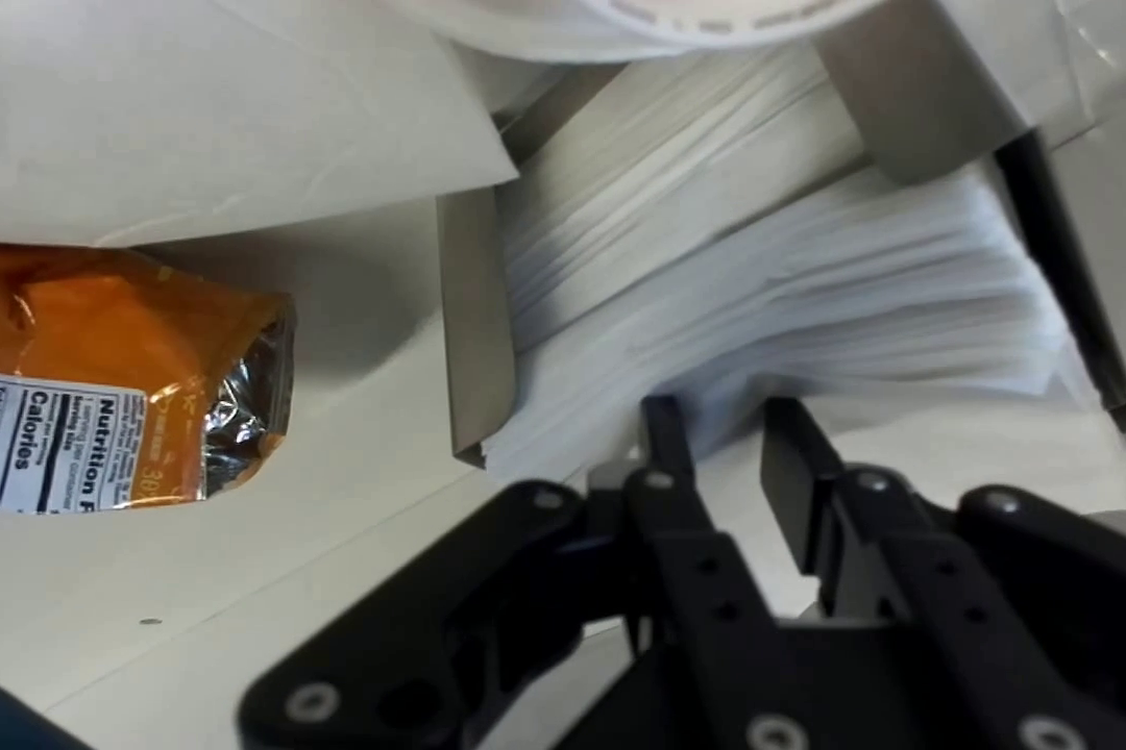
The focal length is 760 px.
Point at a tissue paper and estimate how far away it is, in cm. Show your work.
Location: (663, 323)
Endpoints: (527, 353), (1043, 278)
Span in pixels = √((1043 - 527)² + (353 - 278)²) = 521 px
True span ≈ 10.9 cm
Depth = focal length × true span / span in pixels = 760 × 10.9 / 521 = 15.9 cm
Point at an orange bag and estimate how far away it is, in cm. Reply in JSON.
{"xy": [122, 355], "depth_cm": 22.4}
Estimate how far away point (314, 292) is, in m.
0.288
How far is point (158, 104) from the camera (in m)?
0.153
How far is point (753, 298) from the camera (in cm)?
15.5
